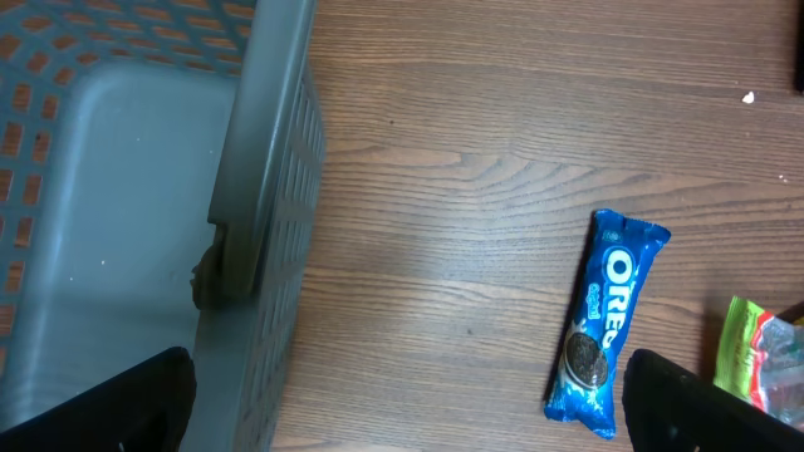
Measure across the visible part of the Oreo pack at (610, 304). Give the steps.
True span ≈ 18.7 cm
Opposite edges: (578, 420), (634, 220)
Span in pixels = √((634 - 578)² + (420 - 220)²) = 208 px
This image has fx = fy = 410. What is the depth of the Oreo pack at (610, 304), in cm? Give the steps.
Depth = focal length × true span / span in pixels = 410 × 18.7 / 208 = 36.9 cm
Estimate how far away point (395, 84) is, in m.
0.392
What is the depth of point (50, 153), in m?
0.361
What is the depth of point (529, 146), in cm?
39.5
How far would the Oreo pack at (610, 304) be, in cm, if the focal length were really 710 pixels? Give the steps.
Depth = focal length × true span / span in pixels = 710 × 18.7 / 208 = 63.8 cm
